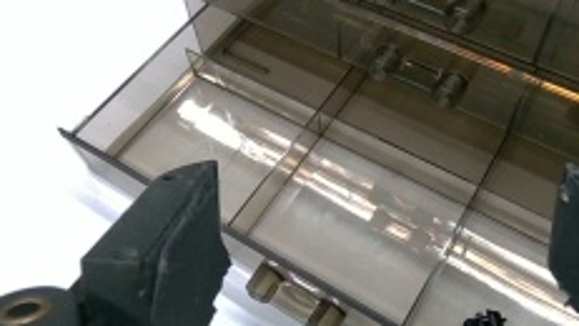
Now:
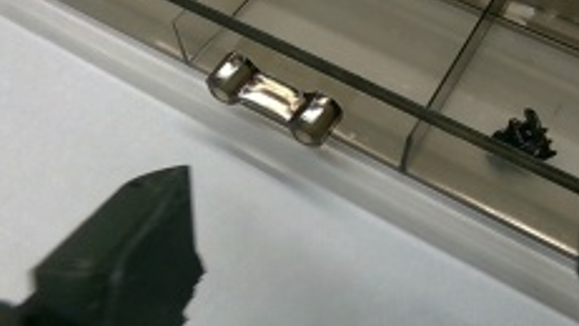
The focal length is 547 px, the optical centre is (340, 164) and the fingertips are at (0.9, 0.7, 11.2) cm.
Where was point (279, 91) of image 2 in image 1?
[300, 296]
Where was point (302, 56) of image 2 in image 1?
[315, 284]
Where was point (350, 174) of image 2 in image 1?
out of view
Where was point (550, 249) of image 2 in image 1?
out of view
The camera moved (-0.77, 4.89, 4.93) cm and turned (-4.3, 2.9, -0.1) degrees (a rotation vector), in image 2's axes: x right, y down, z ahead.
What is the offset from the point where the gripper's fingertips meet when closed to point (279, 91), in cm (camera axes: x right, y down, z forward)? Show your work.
Same point in image 1: (300, 296)
Lens distortion: small
Corrected for the turn = (300, 296) rotated by (4.3, -2.9, 0.1) degrees = (273, 254)
Parallax in y = 254 - 91 = 163 px
Pixels from centre = 254 - 164 = 90 px
Depth = (focal length × move down - pixels from centre × move ahead) / parallax = (547 × 4.89 - 90 × 4.93) / 163 = (2674.83 - 443.7) / 163 = 2231.13 / 163 = 13.7 cm
Right of the camera = (x - centre x) × depth / focal length = (279 - 340) × 13.7 / 547 = -1.5 cm
Down from the camera = (y - centre y) × depth / focal length = (91 - 164) × 13.7 / 547 = -1.8 cm
Offset = (right, down, depth) - fingertips = (-1.5, -1.8, 13.7) - (0.9, 0.7, 11.2) = (-2.4, -2.5, 2.5) cm
Would closing now pinch that exact spot? no
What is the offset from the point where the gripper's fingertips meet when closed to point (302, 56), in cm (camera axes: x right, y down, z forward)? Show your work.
Same point in image 1: (315, 284)
Lens distortion: small
Corrected for the turn = (315, 284) rotated by (4.3, -2.9, 0.1) degrees = (288, 242)
Parallax in y = 242 - 56 = 186 px
Pixels from centre = 242 - 164 = 78 px
Depth = (focal length × move down - pixels from centre × move ahead) / parallax = (547 × 4.89 - 78 × 4.93) / 186 = (2674.83 - 384.54) / 186 = 2290.29 / 186 = 12.3 cm
Right of the camera = (x - centre x) × depth / focal length = (302 - 340) × 12.3 / 547 = -0.9 cm
Down from the camera = (y - centre y) × depth / focal length = (56 - 164) × 12.3 / 547 = -2.4 cm
Offset = (right, down, depth) - fingertips = (-0.9, -2.4, 12.3) - (0.9, 0.7, 11.2) = (-1.8, -3.1, 1.1) cm
Would closing now pinch that exact spot? no
